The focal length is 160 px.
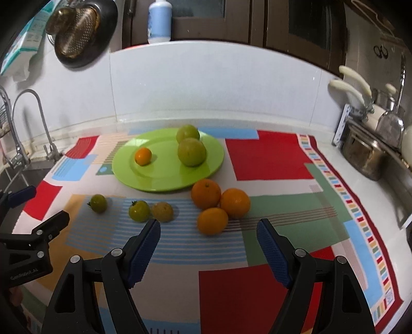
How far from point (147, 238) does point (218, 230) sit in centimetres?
10.2

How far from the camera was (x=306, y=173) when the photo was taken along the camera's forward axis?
0.291m

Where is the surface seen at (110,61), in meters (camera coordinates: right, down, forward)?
(-0.249, -0.294, 0.265)

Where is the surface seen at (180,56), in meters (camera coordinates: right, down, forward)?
(-0.066, -0.283, 0.290)

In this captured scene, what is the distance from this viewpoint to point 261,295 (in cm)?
12.5

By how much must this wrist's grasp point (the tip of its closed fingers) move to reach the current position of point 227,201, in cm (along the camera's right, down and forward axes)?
(2.2, -0.6, 6.2)

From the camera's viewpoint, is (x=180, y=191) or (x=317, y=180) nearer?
(x=180, y=191)

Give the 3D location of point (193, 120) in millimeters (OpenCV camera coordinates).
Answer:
(-37, -143, 388)

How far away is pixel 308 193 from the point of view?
9.74 inches

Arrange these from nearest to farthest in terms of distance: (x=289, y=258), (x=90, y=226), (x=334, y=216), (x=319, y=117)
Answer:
(x=289, y=258), (x=90, y=226), (x=334, y=216), (x=319, y=117)

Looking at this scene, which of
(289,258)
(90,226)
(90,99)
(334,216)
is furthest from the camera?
(90,99)

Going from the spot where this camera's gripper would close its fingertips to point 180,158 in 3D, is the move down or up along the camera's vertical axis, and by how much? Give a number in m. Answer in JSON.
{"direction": "up", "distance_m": 0.068}

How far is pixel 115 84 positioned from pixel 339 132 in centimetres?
70.1

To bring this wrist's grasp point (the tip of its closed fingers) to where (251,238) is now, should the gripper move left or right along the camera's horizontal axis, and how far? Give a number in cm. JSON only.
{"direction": "right", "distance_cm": 5.3}

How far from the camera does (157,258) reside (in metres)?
0.156

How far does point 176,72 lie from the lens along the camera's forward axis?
0.316m

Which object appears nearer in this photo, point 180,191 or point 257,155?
point 180,191

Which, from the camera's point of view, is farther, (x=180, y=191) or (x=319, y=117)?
(x=319, y=117)

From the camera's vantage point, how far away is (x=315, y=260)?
0.203 feet

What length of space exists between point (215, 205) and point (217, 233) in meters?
0.038

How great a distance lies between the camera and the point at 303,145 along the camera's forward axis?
0.383 metres

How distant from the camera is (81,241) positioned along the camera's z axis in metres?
0.153

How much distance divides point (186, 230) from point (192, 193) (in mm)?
51

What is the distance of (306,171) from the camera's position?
0.976ft

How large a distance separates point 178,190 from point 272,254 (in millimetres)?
184

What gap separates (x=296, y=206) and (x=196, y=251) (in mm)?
170

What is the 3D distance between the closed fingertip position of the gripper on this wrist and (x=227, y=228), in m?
0.075
